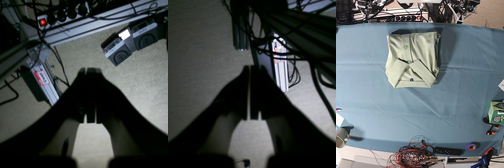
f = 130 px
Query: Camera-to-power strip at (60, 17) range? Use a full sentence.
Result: In this image, the depth of the power strip at (60, 17) is roughly 505mm.
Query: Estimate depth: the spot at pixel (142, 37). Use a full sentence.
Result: The spot at pixel (142, 37) appears at a camera distance of 524mm.
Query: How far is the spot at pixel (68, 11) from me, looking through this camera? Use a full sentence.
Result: The z-distance from the camera to the spot at pixel (68, 11) is 494mm.
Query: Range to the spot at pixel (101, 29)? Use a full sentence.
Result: Looking through the camera, the spot at pixel (101, 29) is about 501mm away.
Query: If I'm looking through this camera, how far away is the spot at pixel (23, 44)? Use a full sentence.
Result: The picture puts the spot at pixel (23, 44) at a depth of 503mm.
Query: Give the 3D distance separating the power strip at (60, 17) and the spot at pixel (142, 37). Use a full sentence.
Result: The segment joining the power strip at (60, 17) and the spot at pixel (142, 37) has a length of 344mm.
